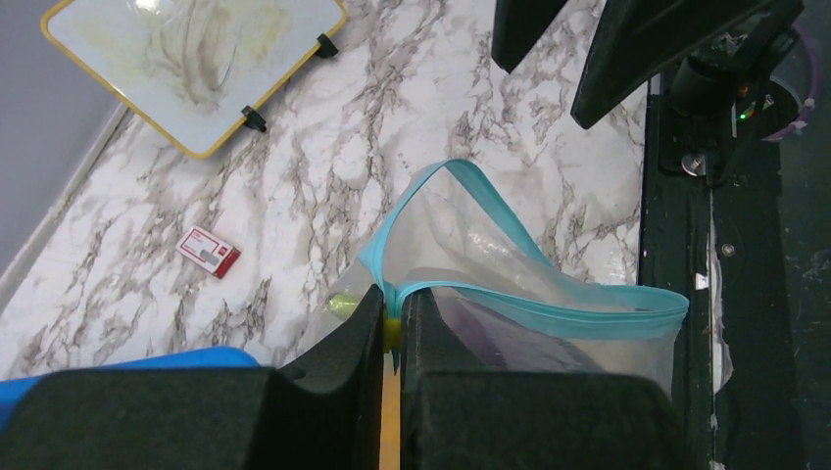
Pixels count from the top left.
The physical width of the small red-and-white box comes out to 0.04 metres.
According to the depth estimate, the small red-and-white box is 0.48 metres from the camera.
